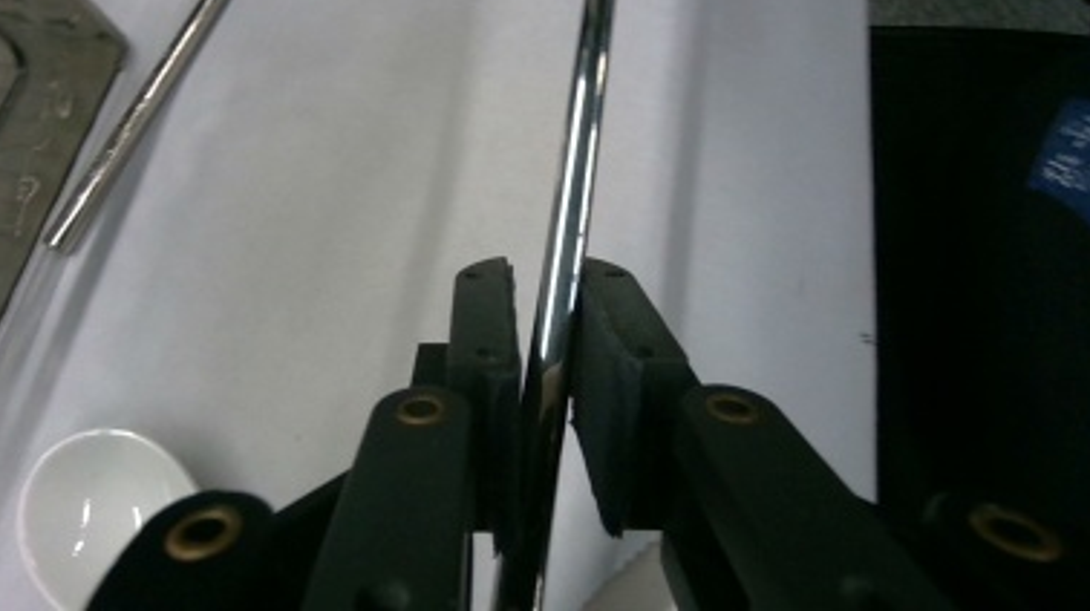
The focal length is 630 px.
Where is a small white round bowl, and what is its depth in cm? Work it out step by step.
Position in the image: (93, 511)
Endpoints: (27, 569), (148, 442)
Apparent size = √((148 − 27)² + (569 − 442)²) = 175 px
True size ≈ 4.2 cm
Depth = focal length × true size ÷ apparent size = 630 × 4.2 ÷ 175 = 15.1 cm
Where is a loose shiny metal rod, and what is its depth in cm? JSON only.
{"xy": [154, 79], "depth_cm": 21.6}
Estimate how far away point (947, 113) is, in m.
0.252
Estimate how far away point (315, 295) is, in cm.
18.1
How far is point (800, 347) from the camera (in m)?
0.160
